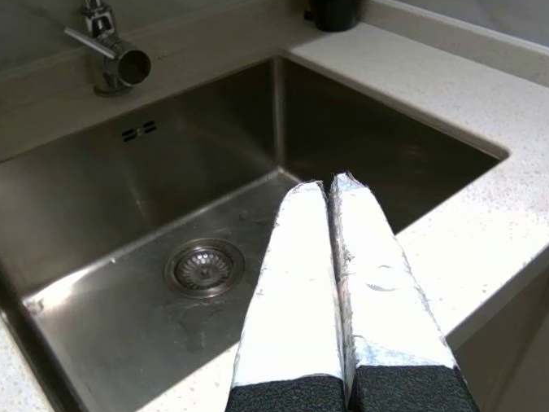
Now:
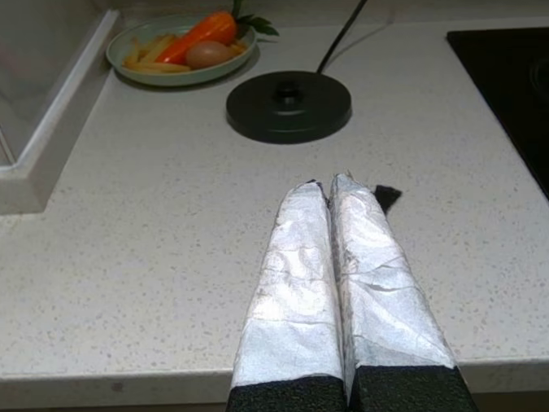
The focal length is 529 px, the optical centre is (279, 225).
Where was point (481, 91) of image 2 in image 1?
out of view
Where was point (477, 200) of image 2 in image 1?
out of view
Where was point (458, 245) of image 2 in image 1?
out of view
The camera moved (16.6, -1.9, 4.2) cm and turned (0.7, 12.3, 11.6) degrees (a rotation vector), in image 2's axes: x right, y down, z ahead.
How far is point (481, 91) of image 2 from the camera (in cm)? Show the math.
Match in image 1: out of view, so can't triangulate
Depth by eye: about 61.5 cm
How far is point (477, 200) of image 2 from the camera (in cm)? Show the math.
Match in image 1: out of view, so can't triangulate
Depth by eye: about 47.9 cm
